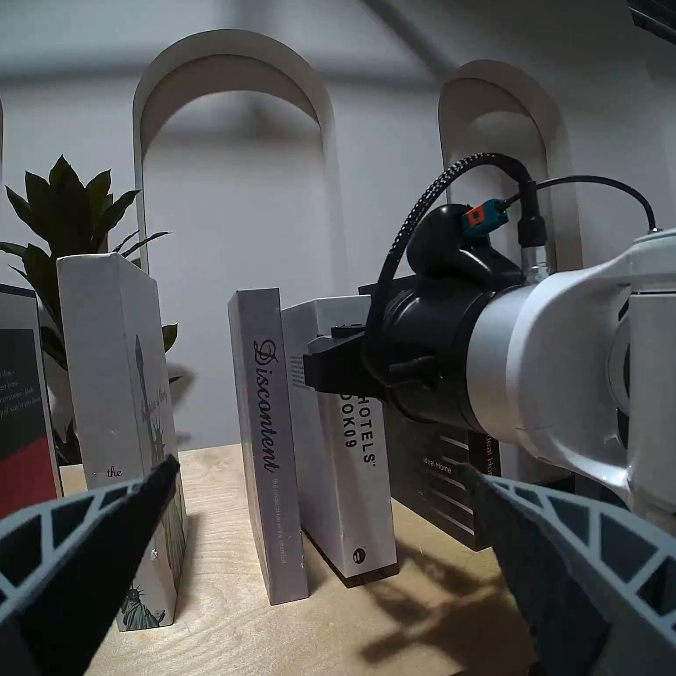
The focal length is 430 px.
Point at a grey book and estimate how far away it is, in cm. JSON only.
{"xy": [252, 310], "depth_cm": 29.6}
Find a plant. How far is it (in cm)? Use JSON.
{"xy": [69, 213], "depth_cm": 119.0}
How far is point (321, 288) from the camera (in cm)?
190.2
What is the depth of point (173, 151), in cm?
171.5
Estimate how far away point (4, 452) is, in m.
0.309
